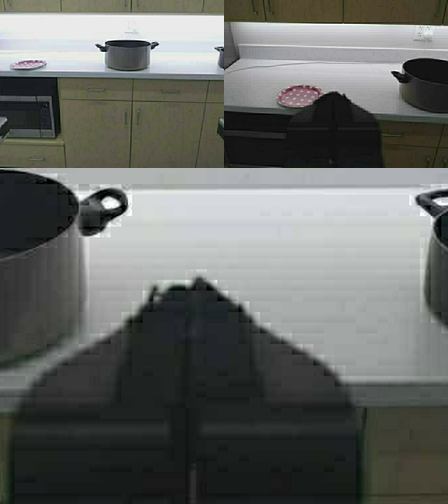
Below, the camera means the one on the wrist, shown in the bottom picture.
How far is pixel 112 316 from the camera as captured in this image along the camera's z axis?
95.6cm

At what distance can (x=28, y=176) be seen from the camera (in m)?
0.971

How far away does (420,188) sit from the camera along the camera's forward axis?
1267 millimetres

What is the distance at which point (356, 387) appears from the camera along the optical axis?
86.4 centimetres
